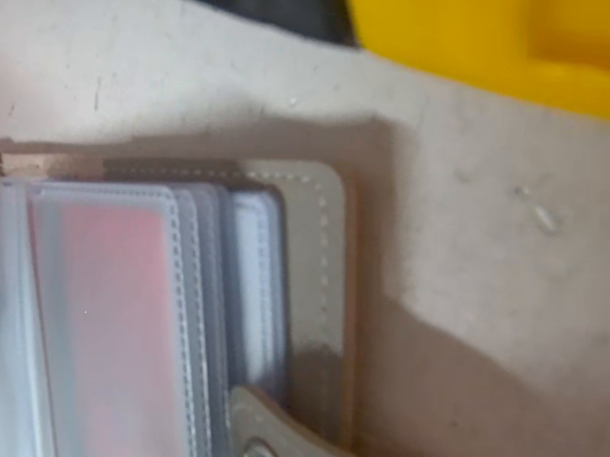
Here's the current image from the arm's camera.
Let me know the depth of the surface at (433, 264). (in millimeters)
102 millimeters
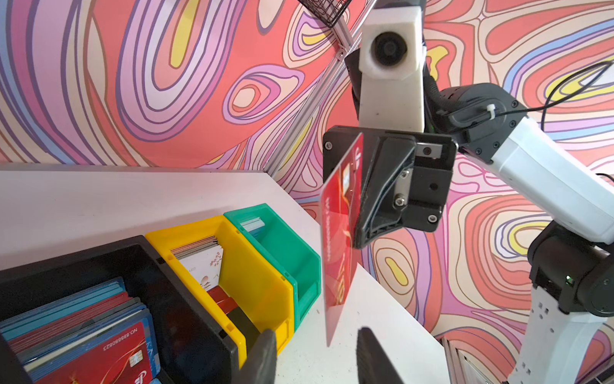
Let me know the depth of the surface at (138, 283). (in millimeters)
259 millimeters
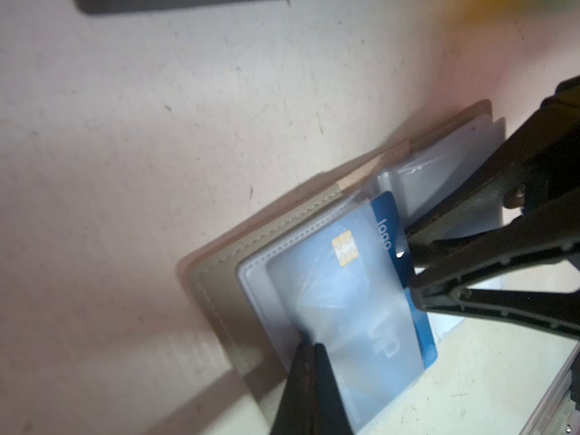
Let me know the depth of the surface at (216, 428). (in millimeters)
94 millimeters
